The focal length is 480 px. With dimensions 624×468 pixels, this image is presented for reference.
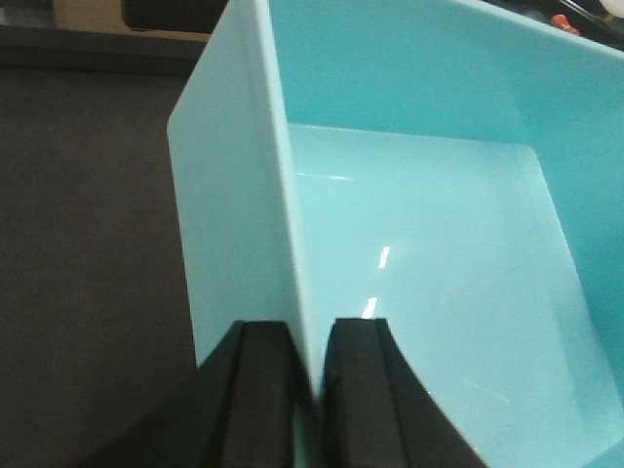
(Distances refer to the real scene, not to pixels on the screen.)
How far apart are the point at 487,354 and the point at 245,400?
215 mm

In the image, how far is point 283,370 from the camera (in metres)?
0.088

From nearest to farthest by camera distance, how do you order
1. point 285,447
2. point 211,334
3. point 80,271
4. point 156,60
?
point 285,447 < point 211,334 < point 80,271 < point 156,60

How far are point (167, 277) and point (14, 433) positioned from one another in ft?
0.718

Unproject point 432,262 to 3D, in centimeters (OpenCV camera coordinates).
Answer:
(7.1, 2.7, 25.8)

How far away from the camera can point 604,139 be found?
0.307 m

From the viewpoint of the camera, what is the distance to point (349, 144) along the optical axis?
0.248 m

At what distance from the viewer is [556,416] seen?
10.78 inches

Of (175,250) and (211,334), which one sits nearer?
(211,334)

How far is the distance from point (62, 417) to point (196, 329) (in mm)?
397

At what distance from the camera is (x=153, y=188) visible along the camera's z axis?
0.786 m

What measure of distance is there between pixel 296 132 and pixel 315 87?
2.5cm

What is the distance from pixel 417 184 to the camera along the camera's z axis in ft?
0.888

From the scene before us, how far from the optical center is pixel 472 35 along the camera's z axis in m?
0.204

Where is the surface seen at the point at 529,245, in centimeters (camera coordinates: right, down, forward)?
(14.7, 2.1, 31.0)

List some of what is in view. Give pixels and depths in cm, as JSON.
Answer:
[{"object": "blue bin", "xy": [420, 244], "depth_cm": 25.6}]

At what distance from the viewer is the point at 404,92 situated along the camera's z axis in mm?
235

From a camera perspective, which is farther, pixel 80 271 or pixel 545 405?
pixel 80 271
